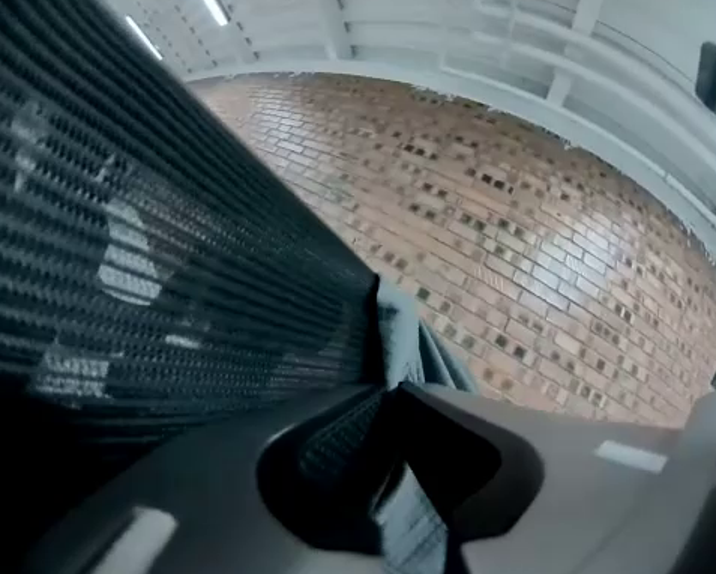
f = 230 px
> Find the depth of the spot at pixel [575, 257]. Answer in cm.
That's 69.1 centimeters.
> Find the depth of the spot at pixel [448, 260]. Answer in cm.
That's 84.5 centimeters.
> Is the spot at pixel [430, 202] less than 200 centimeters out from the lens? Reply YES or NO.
YES.
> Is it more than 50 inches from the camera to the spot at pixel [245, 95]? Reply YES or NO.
YES.
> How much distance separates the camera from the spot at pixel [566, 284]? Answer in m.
I'd estimate 0.683 meters.
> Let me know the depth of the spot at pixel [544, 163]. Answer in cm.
82.2 centimeters or so.
